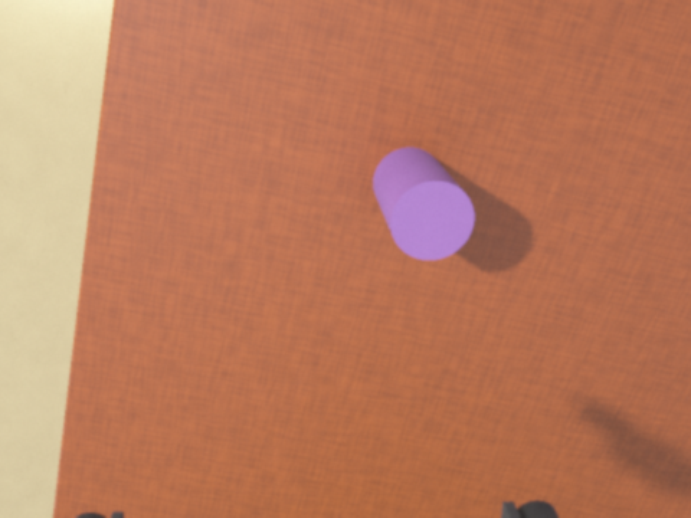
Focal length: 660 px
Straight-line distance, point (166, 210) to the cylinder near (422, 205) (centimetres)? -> I'd say 15 centimetres.
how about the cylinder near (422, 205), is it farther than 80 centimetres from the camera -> Nope
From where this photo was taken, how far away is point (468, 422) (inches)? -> About 17 inches from the camera.
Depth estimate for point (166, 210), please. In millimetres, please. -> The camera is 366 millimetres from point (166, 210).
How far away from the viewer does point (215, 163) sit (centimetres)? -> Maybe 36 centimetres.
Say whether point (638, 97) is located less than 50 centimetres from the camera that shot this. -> Yep
